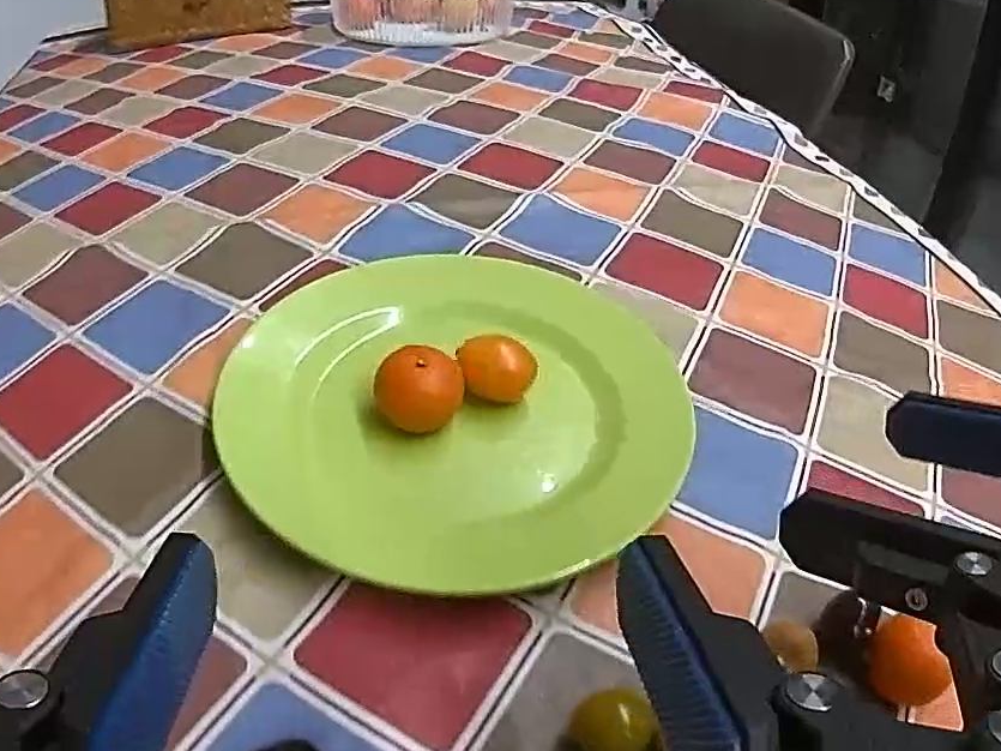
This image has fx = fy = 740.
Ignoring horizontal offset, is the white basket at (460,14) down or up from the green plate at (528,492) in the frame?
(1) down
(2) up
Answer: 2
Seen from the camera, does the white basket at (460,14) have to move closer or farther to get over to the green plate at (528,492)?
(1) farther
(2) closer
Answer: 2
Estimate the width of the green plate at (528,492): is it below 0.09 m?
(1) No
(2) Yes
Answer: 1
